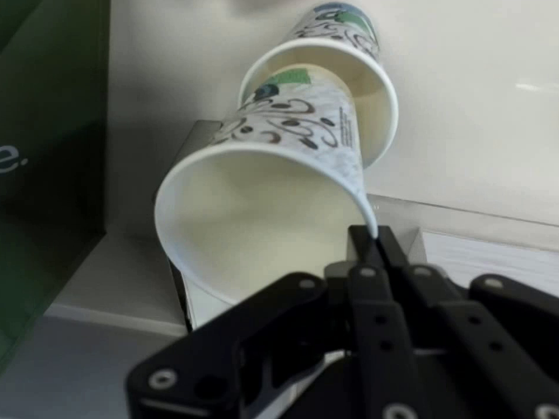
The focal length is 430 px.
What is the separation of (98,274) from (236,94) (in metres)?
0.241

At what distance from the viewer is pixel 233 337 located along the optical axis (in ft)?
0.320

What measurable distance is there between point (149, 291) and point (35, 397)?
5.03 inches

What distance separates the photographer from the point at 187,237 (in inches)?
7.02

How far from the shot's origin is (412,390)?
0.073 metres

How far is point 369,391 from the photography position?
7.3 cm

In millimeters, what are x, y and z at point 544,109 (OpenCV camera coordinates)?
(209, -79, 335)

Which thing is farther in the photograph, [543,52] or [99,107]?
[99,107]

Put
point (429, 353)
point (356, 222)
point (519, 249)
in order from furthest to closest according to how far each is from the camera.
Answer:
point (519, 249)
point (356, 222)
point (429, 353)

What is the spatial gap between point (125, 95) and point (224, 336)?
13.20 inches

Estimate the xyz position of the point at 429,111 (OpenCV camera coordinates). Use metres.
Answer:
(0.124, -0.081, 0.350)

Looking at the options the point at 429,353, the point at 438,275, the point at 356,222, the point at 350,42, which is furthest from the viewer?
the point at 350,42

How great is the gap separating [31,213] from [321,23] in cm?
27.5

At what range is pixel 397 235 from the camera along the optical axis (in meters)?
0.438

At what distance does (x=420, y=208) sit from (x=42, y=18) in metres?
0.339

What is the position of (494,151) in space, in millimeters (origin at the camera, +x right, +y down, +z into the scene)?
(185, -50, 365)

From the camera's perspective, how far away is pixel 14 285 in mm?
357

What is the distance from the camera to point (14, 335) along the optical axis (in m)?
0.361

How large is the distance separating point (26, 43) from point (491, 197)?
0.388 m

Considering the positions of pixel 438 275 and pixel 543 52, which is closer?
pixel 438 275

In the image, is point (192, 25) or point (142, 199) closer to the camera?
point (192, 25)

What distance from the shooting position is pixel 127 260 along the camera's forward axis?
0.471 m

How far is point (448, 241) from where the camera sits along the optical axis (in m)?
0.419
